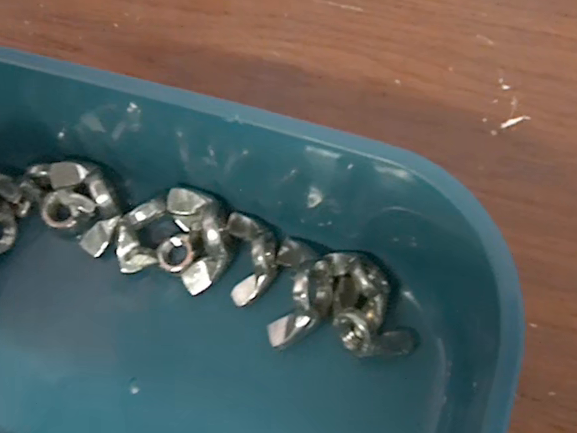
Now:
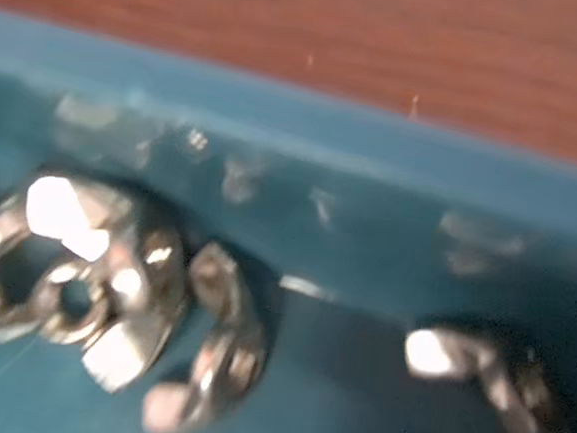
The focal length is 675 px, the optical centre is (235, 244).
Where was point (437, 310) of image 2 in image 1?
[348, 255]
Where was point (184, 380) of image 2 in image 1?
[229, 289]
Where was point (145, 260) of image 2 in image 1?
[219, 228]
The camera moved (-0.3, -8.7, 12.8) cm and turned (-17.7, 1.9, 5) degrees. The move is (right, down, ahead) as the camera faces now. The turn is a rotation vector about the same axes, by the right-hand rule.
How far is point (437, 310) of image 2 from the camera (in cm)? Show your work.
In image 1: (348, 255)
Lens distortion: small
Without the rotation = (348, 255) rotated by (17.7, -1.9, -5) degrees = (321, 32)
Shift in y = 32 - 310 = -278 px
Pixels from centre = 32 - 244 = -212 px
Depth = (focal length · move down - pixels from centre · move ahead) / shift = (675 · (-8.7) - (-212) · 12.8) / (-278) = (-5872.5 - (-2713.6)) / (-278) = -3158.9 / (-278) = 11.4 cm
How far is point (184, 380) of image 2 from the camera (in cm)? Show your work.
In image 1: (229, 289)
Lens distortion: small, but non-square pixels can throw off triangulation
Depth ≈ 12.7 cm
